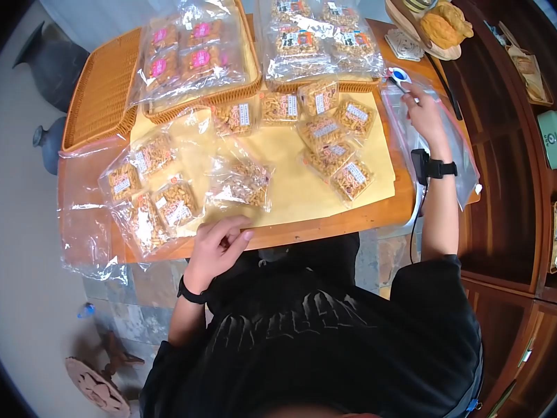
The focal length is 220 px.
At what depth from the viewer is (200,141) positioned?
369 mm

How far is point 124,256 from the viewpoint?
354mm

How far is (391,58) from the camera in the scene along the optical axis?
41.4 centimetres

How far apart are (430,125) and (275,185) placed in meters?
0.309

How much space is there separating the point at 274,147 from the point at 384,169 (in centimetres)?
22.4

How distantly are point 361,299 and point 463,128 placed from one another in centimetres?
54.4

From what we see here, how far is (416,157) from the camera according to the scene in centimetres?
34.8

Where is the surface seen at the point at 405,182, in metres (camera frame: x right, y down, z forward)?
(0.270, -0.057, 0.396)

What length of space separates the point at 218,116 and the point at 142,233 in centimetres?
26.2

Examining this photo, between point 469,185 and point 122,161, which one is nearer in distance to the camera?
point 122,161

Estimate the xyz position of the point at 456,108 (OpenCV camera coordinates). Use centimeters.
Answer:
(50.3, -29.0, 40.2)

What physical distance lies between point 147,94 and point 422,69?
701mm

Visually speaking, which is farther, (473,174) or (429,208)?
(473,174)

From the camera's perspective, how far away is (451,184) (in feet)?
0.964

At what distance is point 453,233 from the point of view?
1.012ft

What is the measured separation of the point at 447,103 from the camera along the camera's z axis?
0.415 m

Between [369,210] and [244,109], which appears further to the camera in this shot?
[369,210]

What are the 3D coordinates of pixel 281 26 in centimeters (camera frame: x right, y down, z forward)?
(0.0, -33.2, 28.6)

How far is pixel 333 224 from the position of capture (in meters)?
0.391

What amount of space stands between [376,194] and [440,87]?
0.432 metres

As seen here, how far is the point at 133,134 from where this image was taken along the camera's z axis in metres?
0.370
